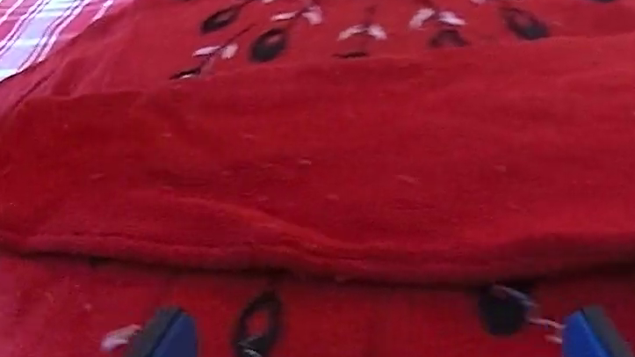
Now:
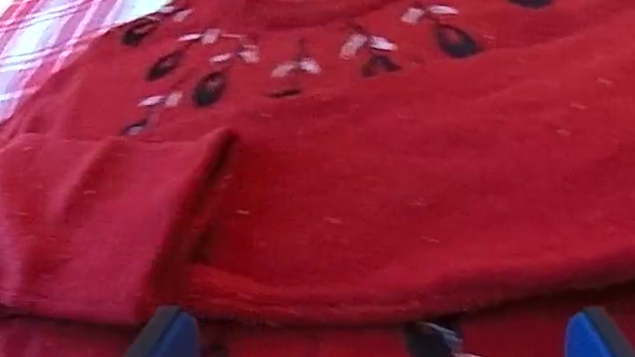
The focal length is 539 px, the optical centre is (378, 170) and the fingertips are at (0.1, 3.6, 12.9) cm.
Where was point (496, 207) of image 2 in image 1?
[578, 178]
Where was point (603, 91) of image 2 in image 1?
out of view
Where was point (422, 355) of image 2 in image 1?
[493, 319]
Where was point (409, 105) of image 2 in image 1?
[485, 77]
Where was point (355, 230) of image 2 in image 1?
[430, 190]
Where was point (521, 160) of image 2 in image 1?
[602, 136]
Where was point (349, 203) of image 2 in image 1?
[423, 163]
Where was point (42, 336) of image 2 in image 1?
[69, 276]
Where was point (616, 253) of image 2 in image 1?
out of view
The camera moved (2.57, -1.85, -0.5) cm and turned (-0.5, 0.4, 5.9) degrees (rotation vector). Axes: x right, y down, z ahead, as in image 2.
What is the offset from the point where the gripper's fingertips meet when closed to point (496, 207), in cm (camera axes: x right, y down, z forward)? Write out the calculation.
Match in image 1: (578, 178)
Lens distortion: too large to triangulate
Depth ≈ 17.6 cm
Right of the camera = (x - centre x) · depth / focal length = (496 - 378) · 17.6 / 539 = 3.9 cm
Down from the camera = (y - centre y) · depth / focal length = (207 - 170) · 17.6 / 539 = 1.2 cm
From the fingertips = (right, down, depth) - fingertips = (3.9, 1.2, 17.6) - (0.1, 3.6, 12.9) = (3.8, -2.4, 4.7) cm
Is that point where the fingertips would close? no
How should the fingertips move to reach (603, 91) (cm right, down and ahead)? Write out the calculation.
Match in image 1: out of view, so can't triangulate
Depth ≈ 19.2 cm
Right of the camera ≈ 8.6 cm
Down from the camera ≈ -3.0 cm
From the fingertips = (right, down, depth) - fingertips = (8.6, -3.0, 19.2) - (0.1, 3.6, 12.9) = (8.5, -6.6, 6.3) cm
Is that point where the fingertips would close? no
